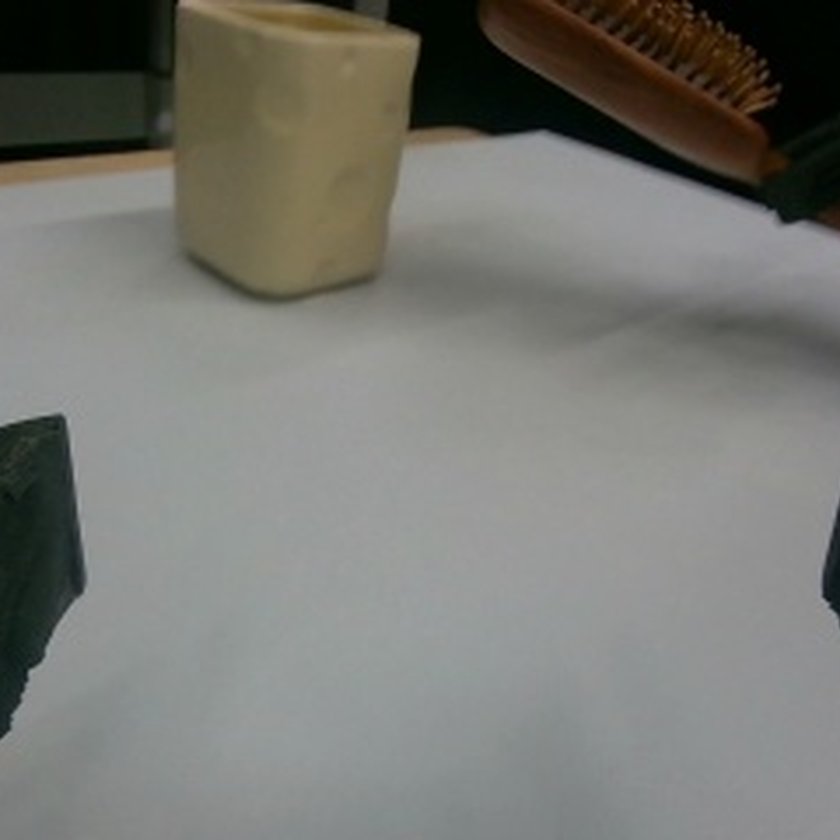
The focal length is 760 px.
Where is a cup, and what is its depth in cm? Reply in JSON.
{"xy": [292, 68], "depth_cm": 28.6}
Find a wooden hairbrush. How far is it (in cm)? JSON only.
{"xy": [642, 57], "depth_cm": 31.2}
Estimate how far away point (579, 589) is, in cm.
22.0
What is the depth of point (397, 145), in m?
0.338
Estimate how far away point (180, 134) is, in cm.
33.6
